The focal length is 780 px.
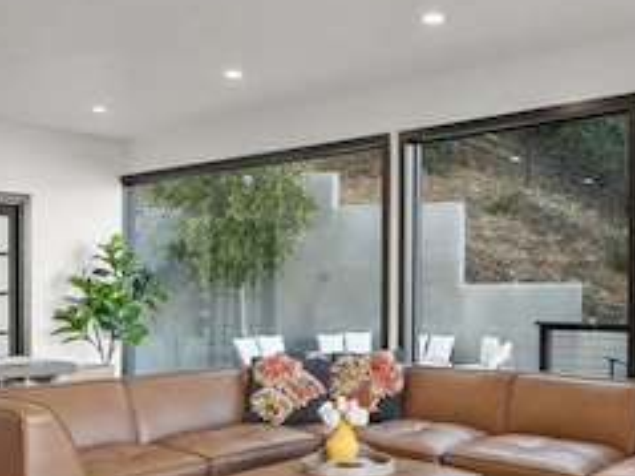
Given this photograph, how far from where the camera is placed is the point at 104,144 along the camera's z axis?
24.5ft

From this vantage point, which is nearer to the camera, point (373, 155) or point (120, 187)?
point (373, 155)

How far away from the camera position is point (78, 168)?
726 centimetres

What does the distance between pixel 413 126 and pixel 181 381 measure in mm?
2213

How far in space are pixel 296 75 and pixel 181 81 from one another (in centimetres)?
79

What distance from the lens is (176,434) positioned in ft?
13.9

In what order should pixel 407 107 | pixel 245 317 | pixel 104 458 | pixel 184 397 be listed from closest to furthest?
pixel 104 458
pixel 184 397
pixel 407 107
pixel 245 317

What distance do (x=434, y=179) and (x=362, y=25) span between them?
136 centimetres

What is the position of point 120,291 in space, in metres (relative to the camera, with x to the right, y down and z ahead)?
(-1.67, 0.49, 7.07)

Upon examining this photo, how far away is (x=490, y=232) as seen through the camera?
513 centimetres

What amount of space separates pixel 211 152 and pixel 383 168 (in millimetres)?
1878

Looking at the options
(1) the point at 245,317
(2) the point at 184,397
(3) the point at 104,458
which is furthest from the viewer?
(1) the point at 245,317

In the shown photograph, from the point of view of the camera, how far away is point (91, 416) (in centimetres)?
397

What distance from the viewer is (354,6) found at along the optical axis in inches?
157

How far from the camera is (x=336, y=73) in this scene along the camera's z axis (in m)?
5.18

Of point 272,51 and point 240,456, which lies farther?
point 272,51

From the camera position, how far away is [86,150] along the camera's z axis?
24.1 ft

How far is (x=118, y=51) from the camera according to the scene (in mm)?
4856

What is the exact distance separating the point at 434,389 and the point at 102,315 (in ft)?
11.3

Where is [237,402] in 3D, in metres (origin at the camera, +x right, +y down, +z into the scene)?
(-0.45, 0.98, 4.63)

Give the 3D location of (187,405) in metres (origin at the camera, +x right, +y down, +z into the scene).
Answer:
(-0.70, 0.94, 4.38)

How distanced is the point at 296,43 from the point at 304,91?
1.09 m

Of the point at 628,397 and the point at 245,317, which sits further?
the point at 245,317
